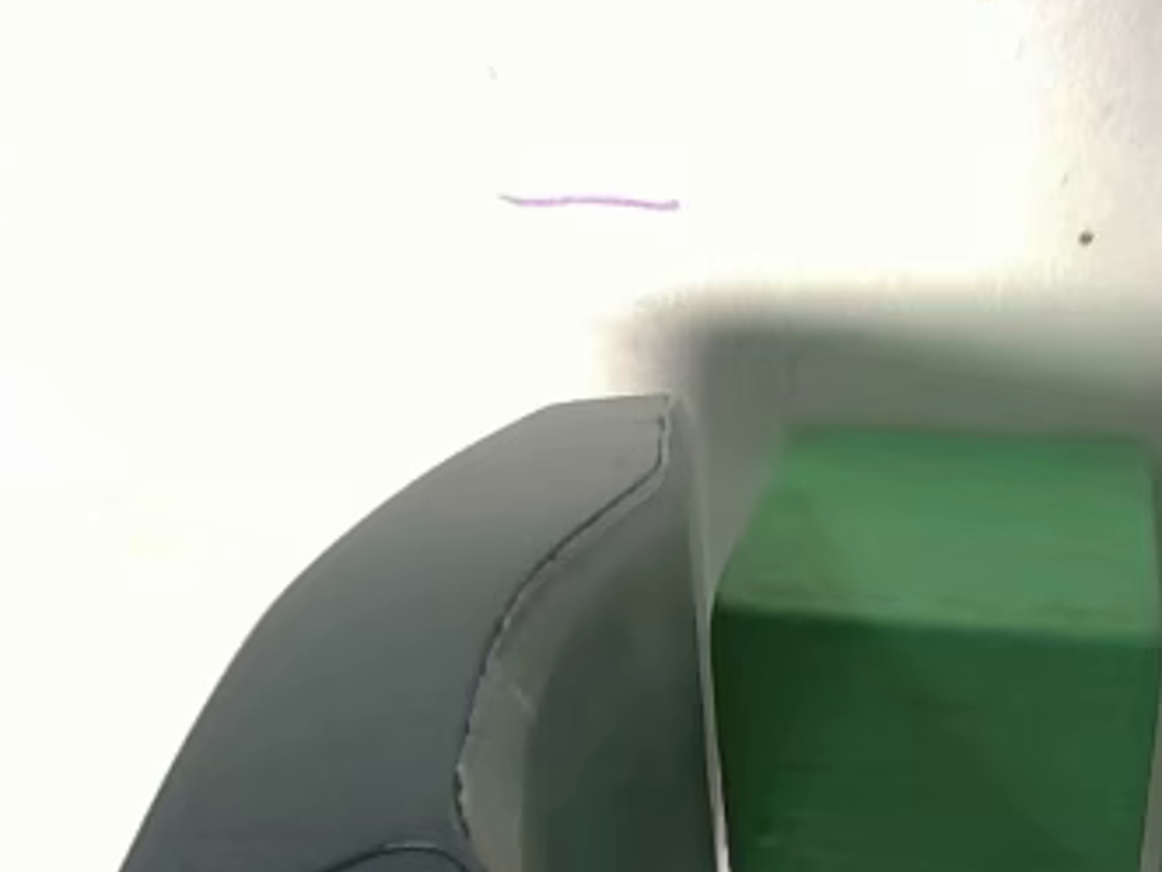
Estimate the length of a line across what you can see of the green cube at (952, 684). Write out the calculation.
Physical size ≈ 4.0 cm
Edges: (716, 672), (1160, 696)
Size in pixels = √((1160 − 716)² + (696 − 672)²) = 445 px
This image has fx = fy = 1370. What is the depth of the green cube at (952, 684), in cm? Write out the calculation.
Depth = focal length × physical size / size in pixels = 1370 × 4.0 / 445 = 12.3 cm
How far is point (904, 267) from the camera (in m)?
0.146
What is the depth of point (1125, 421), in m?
0.148
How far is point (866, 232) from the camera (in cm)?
14.5
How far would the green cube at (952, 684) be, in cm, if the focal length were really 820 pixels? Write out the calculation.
Depth = focal length × physical size / size in pixels = 820 × 4.0 / 445 = 7.4 cm
